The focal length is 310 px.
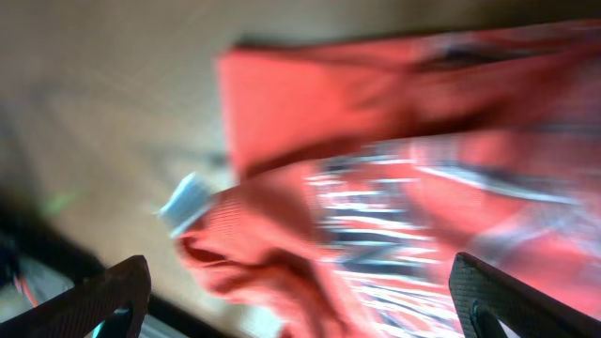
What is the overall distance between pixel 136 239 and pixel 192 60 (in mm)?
185

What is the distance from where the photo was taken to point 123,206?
0.27 metres

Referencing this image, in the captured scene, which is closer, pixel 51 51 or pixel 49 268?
pixel 51 51

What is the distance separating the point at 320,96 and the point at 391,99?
37 millimetres

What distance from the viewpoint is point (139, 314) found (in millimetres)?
90

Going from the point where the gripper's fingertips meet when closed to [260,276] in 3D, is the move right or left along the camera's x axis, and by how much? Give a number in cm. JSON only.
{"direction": "left", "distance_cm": 2.2}

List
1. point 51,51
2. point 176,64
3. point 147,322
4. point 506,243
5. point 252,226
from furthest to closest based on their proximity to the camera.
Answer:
point 147,322 > point 51,51 > point 176,64 > point 252,226 > point 506,243

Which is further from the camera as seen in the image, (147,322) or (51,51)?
(147,322)

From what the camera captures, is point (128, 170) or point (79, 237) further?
point (79, 237)

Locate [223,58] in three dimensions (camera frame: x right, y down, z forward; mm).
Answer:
(-44, -65, 181)

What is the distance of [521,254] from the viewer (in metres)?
0.13

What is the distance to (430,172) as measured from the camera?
12.6cm

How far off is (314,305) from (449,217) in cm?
9.9

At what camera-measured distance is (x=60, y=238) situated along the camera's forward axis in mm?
322

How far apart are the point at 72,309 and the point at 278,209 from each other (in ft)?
0.35

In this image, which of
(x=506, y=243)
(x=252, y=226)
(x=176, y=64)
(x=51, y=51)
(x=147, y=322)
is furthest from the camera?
(x=147, y=322)

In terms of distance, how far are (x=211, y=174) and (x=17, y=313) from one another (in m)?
0.30

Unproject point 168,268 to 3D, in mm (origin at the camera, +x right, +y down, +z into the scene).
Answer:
(-123, 96, 289)

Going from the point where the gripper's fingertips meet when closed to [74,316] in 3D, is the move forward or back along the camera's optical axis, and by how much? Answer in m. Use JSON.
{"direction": "back", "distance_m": 0.030}

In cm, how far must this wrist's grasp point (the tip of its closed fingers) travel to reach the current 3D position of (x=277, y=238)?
7.1

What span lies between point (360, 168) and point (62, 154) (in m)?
0.27

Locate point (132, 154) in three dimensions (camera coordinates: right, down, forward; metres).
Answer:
(-0.130, -0.010, 0.240)

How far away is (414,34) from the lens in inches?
5.97

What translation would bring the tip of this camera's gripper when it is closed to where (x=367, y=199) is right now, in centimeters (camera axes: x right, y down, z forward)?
(3.3, -2.0, 4.9)

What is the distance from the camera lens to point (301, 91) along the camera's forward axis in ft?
0.55

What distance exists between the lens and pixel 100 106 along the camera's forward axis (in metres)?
0.23

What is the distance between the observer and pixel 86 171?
26.5 cm
